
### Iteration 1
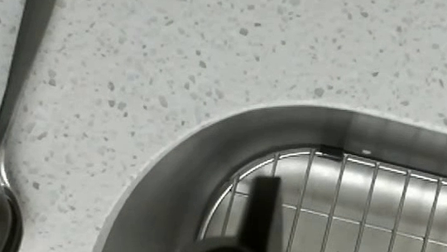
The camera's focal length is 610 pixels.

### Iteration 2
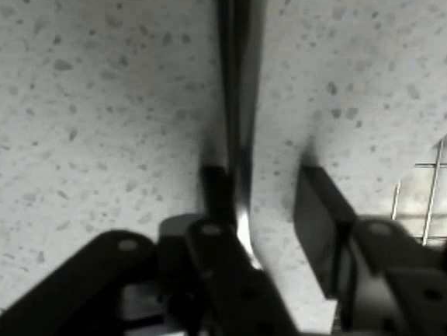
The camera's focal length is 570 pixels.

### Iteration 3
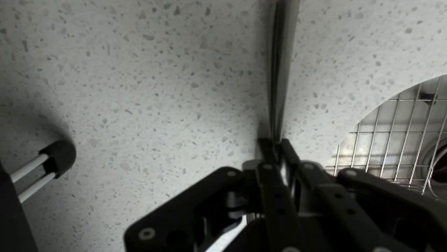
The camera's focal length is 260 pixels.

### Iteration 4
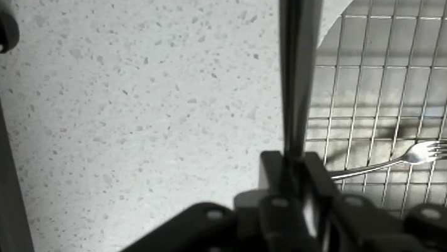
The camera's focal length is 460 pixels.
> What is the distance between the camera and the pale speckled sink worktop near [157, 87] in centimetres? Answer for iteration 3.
approximately 15.7 cm
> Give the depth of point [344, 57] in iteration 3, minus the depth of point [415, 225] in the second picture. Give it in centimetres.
-30.0 cm
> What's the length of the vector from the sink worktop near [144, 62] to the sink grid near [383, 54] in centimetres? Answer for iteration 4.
approximately 32.9 cm
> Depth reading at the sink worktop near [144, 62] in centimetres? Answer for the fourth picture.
approximately 26.8 cm
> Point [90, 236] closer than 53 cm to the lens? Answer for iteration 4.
yes
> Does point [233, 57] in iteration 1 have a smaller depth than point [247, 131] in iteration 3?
no
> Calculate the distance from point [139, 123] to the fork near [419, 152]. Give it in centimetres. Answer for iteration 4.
approximately 40.2 cm
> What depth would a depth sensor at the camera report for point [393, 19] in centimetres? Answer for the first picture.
approximately 26.9 cm
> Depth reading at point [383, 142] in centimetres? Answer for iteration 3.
approximately 42.1 cm
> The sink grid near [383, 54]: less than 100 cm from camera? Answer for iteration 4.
yes
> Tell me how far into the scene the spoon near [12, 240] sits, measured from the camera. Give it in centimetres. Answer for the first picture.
approximately 27.4 cm
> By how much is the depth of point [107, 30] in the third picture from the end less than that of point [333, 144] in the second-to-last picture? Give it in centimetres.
2.4 cm
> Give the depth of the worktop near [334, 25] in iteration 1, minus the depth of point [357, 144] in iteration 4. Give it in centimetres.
-28.3 cm
